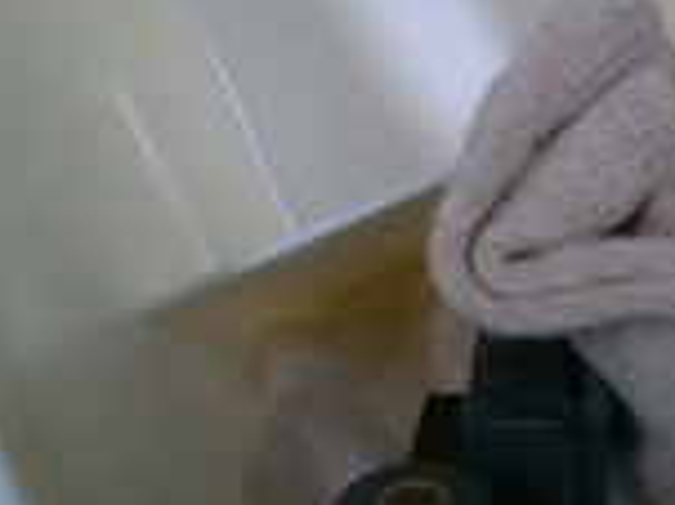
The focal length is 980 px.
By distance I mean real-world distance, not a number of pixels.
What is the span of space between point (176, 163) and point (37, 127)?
0.110ft

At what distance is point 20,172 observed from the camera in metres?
0.087

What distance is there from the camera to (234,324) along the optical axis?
97mm

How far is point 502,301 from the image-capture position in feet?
0.241

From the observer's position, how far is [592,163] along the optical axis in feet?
0.236

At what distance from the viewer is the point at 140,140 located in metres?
0.119

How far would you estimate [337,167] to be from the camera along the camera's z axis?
0.140m

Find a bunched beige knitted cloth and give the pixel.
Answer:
(632, 225)

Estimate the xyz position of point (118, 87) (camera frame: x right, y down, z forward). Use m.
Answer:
(-0.024, -0.019, 0.119)

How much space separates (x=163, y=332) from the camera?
100 mm

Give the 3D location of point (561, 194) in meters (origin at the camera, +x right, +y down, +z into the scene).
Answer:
(0.017, -0.004, 0.073)

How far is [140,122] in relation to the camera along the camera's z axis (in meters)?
0.122
